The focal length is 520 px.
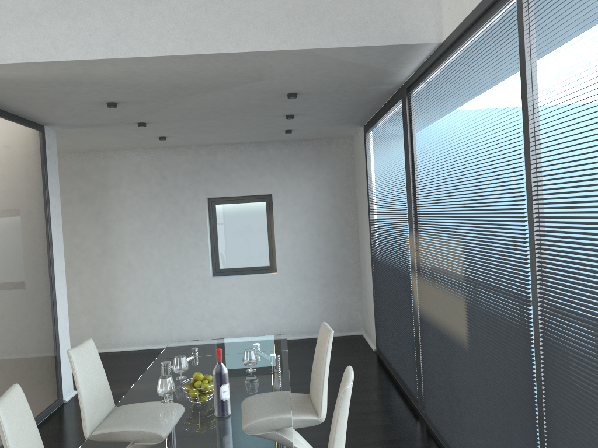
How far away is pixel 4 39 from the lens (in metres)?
3.08

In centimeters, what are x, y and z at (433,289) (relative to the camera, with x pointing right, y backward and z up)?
(95, -369, -46)

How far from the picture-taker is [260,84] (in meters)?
3.92

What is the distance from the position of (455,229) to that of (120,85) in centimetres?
252

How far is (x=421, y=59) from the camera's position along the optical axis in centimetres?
352

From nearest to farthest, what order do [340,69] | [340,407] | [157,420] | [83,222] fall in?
[340,407] → [157,420] → [340,69] → [83,222]

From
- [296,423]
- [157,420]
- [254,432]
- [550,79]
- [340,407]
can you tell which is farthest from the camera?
[296,423]

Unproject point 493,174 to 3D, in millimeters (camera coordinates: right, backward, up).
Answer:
(980, -2614, 249)

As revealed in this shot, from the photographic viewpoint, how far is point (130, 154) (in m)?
6.96

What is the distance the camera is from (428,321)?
3.83 meters

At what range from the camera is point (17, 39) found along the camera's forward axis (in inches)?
121

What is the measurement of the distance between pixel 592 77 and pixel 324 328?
218 cm

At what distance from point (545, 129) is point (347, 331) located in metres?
5.41

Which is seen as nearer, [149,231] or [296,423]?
[296,423]

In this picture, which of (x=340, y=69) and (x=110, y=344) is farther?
(x=110, y=344)

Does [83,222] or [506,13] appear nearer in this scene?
[506,13]

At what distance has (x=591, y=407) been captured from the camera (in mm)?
1821

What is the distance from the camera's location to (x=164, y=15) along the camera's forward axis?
3.11 meters

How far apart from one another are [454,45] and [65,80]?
8.34 ft

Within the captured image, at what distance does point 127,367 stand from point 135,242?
65.8 inches

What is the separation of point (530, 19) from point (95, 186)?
6095 mm

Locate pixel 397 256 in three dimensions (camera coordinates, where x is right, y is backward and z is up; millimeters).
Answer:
(908, -4753, -297)

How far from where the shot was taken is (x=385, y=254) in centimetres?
542
